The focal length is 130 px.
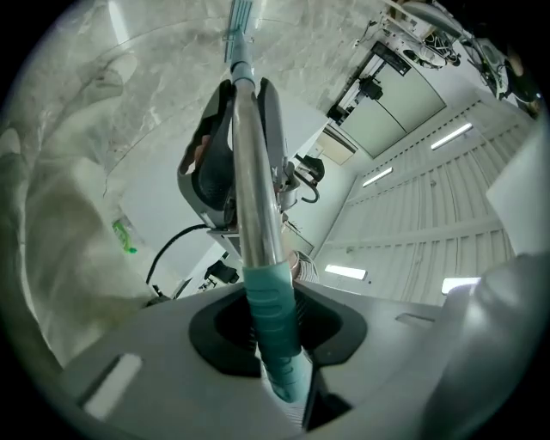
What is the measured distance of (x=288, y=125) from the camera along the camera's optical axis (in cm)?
76.3

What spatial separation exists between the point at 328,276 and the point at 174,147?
354.7 centimetres

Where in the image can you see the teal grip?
(272,317)

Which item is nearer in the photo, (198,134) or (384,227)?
(198,134)

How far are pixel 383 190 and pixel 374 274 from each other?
2.41 meters

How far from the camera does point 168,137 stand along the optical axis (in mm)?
484

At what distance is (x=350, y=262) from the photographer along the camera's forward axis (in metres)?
2.65

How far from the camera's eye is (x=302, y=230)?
4.02m

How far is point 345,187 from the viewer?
14.519 feet

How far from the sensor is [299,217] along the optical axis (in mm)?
4060

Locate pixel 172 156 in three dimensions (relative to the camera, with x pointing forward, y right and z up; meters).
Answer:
(0.548, -0.551, 0.334)

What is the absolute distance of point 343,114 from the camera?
3.46 meters

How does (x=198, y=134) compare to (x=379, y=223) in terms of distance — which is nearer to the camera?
(x=198, y=134)

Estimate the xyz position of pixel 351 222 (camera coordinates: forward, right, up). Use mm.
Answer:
(3510, 2264, -96)

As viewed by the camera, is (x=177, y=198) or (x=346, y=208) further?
(x=346, y=208)

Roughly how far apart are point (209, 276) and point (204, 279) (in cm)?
33.8

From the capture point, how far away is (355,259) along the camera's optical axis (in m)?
2.56

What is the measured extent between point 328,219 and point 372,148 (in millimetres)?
3269
